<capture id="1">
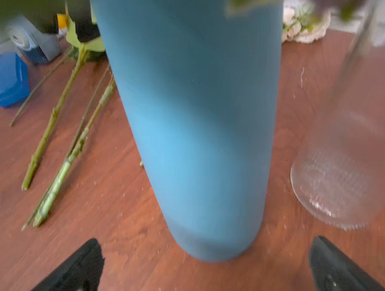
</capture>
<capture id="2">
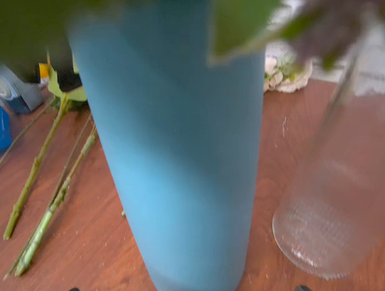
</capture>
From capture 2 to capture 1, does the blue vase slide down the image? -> No
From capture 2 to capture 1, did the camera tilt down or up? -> Down
